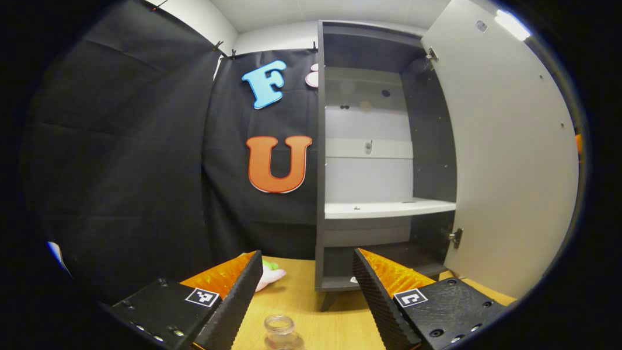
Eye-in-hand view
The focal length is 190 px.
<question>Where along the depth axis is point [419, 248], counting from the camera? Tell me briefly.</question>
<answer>The distance from the camera to point [419, 248] is 49.7 cm.</answer>
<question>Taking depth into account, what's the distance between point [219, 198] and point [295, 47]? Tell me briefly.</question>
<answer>The straight-line distance between point [219, 198] and point [295, 47] is 116.3 cm.</answer>
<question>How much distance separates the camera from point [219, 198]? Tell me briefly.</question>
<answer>The scene depth at point [219, 198] is 83.2 cm.</answer>
